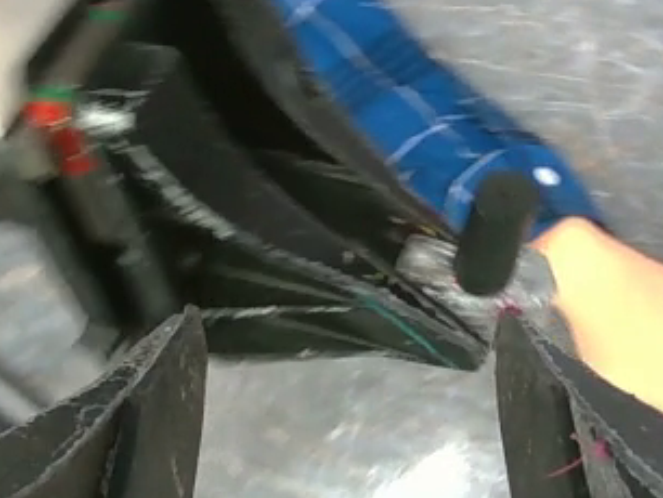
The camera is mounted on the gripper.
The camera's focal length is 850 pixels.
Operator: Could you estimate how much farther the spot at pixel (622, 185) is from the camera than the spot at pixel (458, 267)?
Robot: 27.8 cm.
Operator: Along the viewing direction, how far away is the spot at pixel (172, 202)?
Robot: 17.9 cm.
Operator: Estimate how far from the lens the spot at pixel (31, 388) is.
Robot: 59.2 cm.
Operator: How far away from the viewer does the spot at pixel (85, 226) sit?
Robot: 19.2 cm.
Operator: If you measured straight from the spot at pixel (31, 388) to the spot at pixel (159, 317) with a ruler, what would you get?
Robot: 41.6 cm.
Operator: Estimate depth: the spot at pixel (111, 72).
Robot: 16.4 cm.
